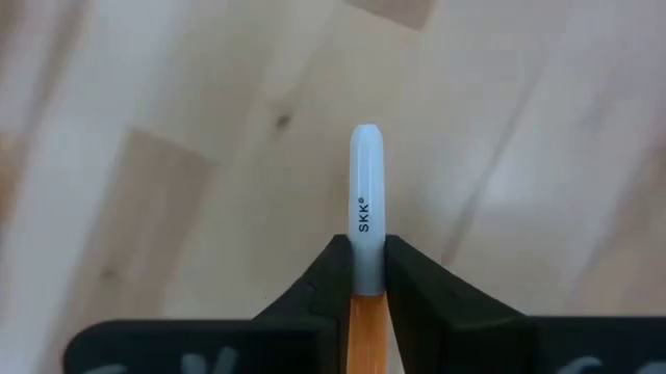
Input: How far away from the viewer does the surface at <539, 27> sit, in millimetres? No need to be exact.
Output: 117 mm
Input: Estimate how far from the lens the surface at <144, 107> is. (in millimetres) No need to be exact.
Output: 130 mm
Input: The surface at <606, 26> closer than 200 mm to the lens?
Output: Yes
